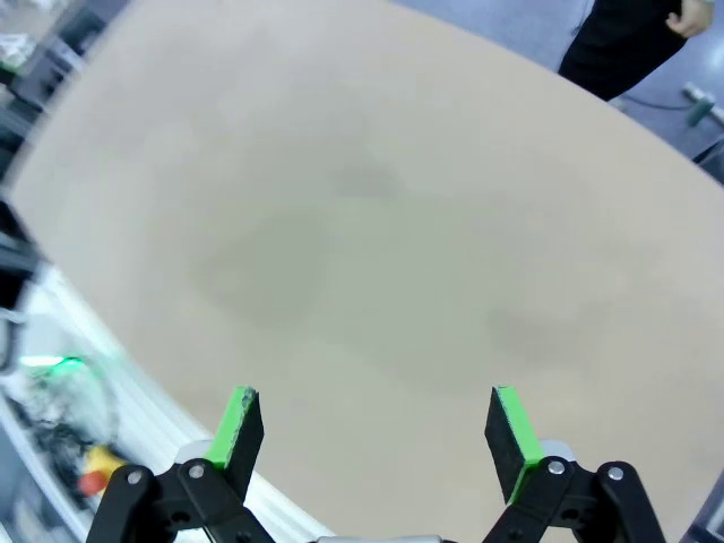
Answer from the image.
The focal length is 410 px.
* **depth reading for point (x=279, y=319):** 44.1 cm.
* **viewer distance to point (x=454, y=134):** 43.7 cm.
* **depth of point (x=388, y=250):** 42.9 cm.
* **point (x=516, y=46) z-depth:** 137.6 cm.
